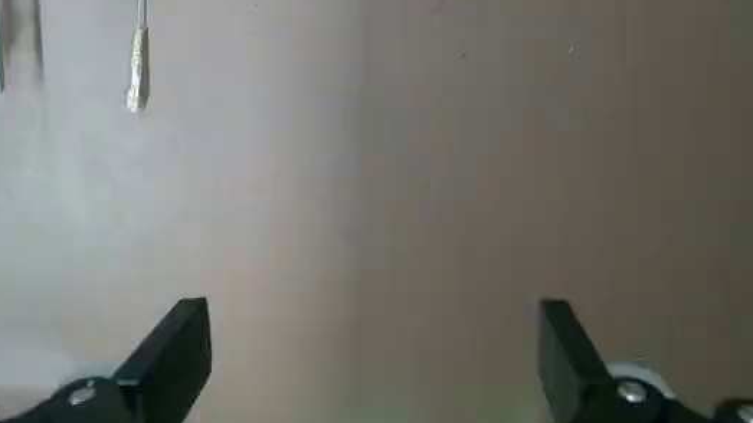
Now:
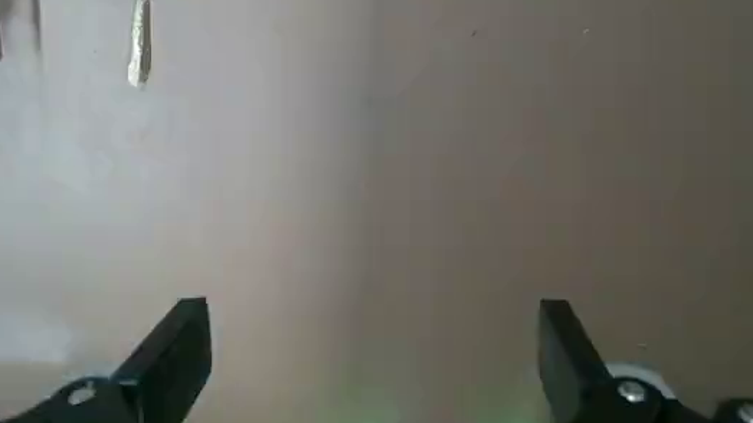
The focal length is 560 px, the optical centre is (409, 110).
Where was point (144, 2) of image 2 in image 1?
[143, 31]
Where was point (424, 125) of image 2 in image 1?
[416, 143]
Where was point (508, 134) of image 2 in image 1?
[499, 150]
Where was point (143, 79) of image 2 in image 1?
[142, 106]
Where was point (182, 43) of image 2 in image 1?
[179, 69]
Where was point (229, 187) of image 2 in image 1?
[227, 208]
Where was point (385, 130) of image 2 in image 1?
[378, 148]
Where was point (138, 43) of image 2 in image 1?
[137, 71]
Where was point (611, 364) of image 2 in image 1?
on the gripper
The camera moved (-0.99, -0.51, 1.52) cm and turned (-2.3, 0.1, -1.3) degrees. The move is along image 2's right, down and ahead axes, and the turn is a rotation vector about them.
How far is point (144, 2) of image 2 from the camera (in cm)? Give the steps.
In image 1: (143, 31)
Lens distortion: small
Corrected for the turn = (143, 31) rotated by (2.3, -0.1, 1.3) degrees = (142, 2)
Parallax in x = 142 - 144 = -2 px, too small to triangulate
Depth by eye ≈ 57.8 cm
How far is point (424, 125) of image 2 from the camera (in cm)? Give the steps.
In image 1: (416, 143)
Lens distortion: small
Corrected for the turn = (416, 143) rotated by (2.3, -0.1, 1.3) degrees = (415, 121)
Parallax in x = 415 - 424 = -9 px, too small to triangulate
Depth by eye ≈ 59.0 cm
